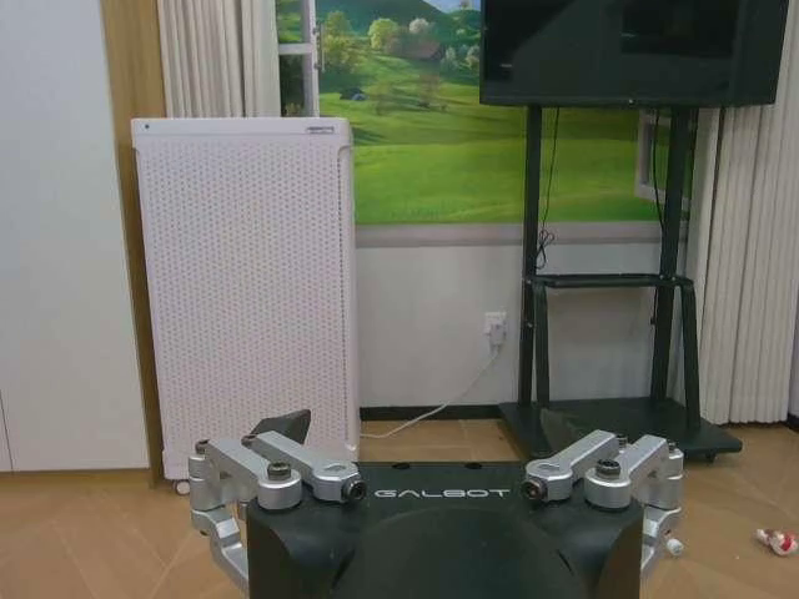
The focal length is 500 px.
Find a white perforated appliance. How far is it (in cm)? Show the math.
Pixel: (244, 287)
Opposite edges: (150, 299), (354, 280)
Apparent size = √((354 − 150)² + (299 − 280)²) = 205 px
Physical size ≈ 55.7 cm
Distance from the camera = focal length × physical size / apparent size = 500 × 55.7 / 205 = 135.9 cm
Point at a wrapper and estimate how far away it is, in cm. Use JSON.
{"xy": [779, 540], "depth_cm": 122.5}
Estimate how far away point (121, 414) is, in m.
1.431
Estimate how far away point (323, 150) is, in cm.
128.3
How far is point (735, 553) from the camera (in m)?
1.207
